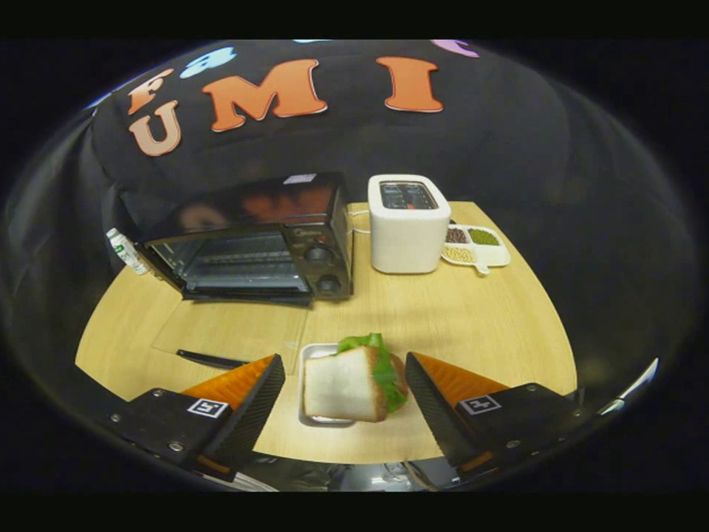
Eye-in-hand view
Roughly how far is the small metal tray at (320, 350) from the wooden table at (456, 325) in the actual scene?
I'd say 0.223 m.
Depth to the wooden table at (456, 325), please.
Around 0.363 m.
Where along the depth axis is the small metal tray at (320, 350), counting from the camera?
The depth is 0.309 m.
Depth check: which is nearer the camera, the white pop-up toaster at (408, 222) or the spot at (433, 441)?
The nearer one is the spot at (433, 441).
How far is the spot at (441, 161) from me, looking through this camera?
0.635 m, roughly.
